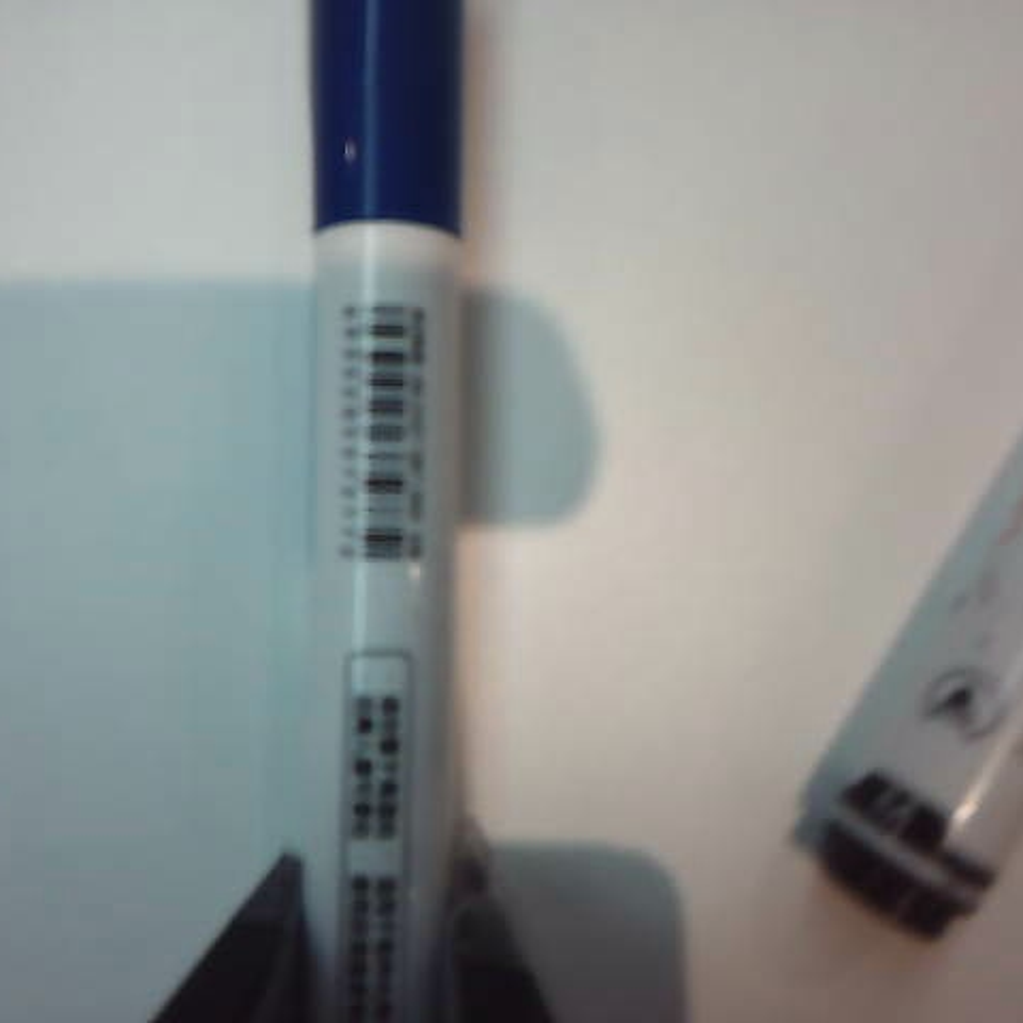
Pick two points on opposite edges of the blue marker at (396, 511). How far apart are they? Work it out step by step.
Real size ≈ 1.3 cm
Opposite edges: (316, 511), (456, 511)
Size in the image = 456 − 316 = 140 px
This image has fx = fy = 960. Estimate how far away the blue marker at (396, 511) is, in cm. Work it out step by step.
Depth = focal length × real size / size in the image = 960 × 1.3 / 140 = 8.9 cm
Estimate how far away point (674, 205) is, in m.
0.104
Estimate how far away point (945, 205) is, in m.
0.104
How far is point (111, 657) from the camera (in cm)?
10.4
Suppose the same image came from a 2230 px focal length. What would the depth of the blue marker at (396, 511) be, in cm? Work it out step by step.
Depth = focal length × real size / size in the image = 2230 × 1.3 / 140 = 20.7 cm
